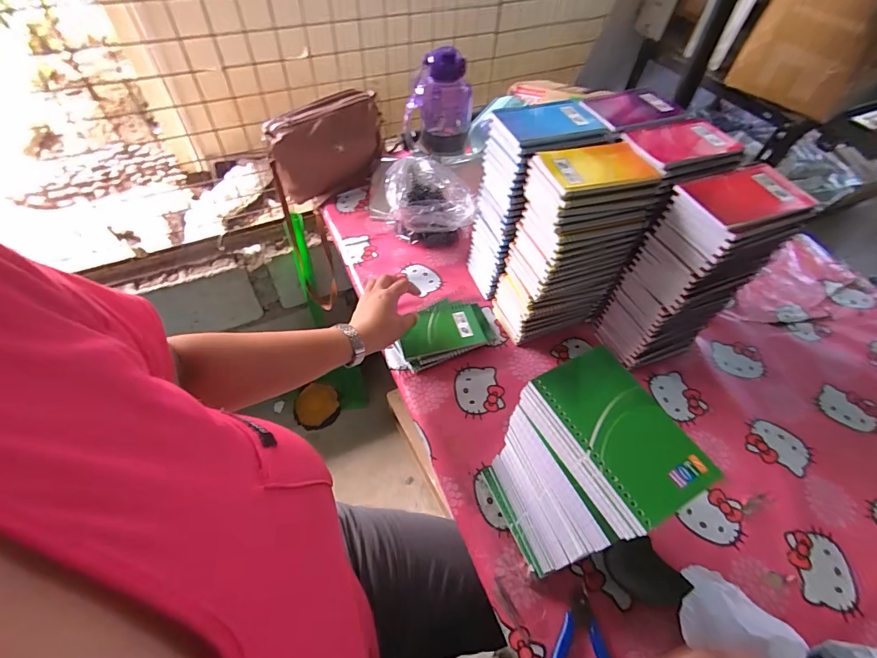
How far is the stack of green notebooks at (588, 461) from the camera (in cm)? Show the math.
Opposite edges: (507, 528), (664, 409)
Actual span ≈ 20.1 cm
Apparent span = √((664 − 507)² + (528 − 409)²) = 197 px
Focal length ≈ 410 px
Distance from the camera = focal length × actual span / apparent span = 410 × 20.1 / 197 = 41.8 cm
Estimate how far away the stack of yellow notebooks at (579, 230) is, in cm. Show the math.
Opposite edges: (606, 143), (556, 330)
Actual span ≈ 28.2 cm
Apparent span = √((606 − 556)² + (330 − 143)²) = 194 px
Distance from the camera = focal length × actual span / apparent span = 410 × 28.2 / 194 = 59.6 cm
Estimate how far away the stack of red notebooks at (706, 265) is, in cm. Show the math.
Opposite edges: (774, 168), (605, 346)
Actual span ≈ 34.0 cm
Apparent span = √((774 − 605)² + (346 − 168)²) = 245 px
Distance from the camera = focal length × actual span / apparent span = 410 × 34.0 / 245 = 56.9 cm
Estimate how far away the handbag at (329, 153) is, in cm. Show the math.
Opposite edges: (272, 163), (380, 123)
Actual span ≈ 24.5 cm
Apparent span = √((380 − 272)² + (163 − 123)²) = 115 px
Distance from the camera = focal length × actual span / apparent span = 410 × 24.5 / 115 = 87.3 cm
